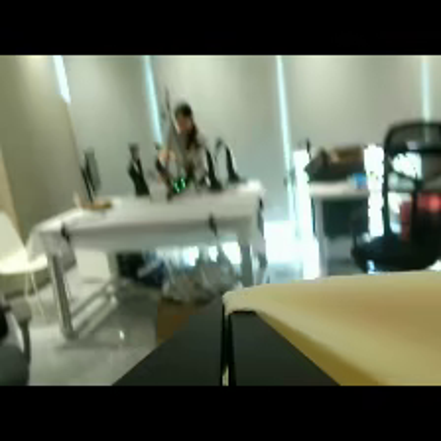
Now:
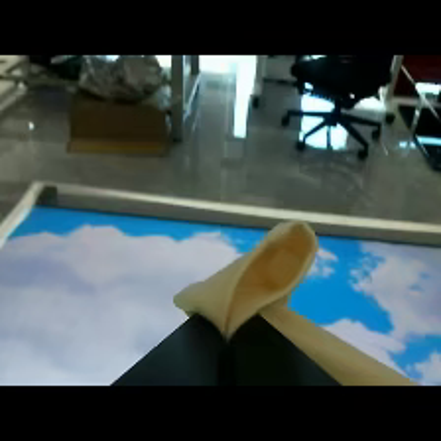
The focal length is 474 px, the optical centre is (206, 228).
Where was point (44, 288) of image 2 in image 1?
out of view
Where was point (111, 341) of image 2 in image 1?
out of view
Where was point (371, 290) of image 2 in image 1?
out of view
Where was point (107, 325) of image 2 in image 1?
out of view
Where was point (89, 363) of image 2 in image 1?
out of view
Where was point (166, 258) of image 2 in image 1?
out of view
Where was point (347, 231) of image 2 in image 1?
out of view
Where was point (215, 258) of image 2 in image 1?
out of view
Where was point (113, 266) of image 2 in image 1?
out of view
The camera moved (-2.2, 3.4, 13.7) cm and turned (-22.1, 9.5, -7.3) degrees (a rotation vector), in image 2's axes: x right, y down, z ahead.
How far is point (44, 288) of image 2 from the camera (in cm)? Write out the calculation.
In image 1: out of view, so can't triangulate
Depth ~ 91.3 cm
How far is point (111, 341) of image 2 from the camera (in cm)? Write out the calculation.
In image 1: out of view, so can't triangulate
Depth ~ 80.4 cm
